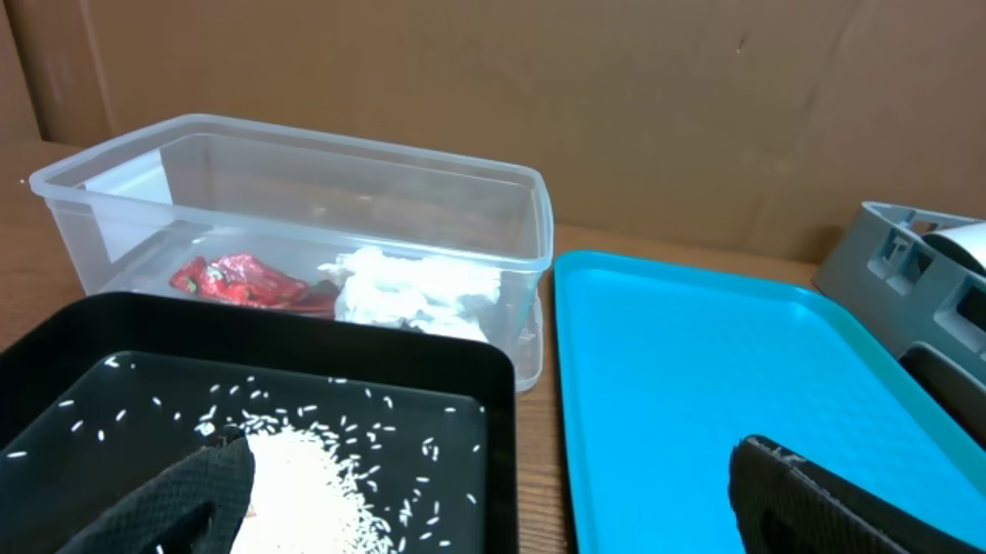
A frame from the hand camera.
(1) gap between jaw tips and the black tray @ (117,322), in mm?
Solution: Looks like 322 mm.
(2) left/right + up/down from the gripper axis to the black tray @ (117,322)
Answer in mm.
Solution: The gripper should go 238 mm left and 91 mm down.
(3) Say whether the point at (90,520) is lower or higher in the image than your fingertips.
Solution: The point at (90,520) is lower in the image.
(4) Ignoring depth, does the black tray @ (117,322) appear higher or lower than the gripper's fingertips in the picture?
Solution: In the picture, the black tray @ (117,322) appears higher than the gripper's fingertips.
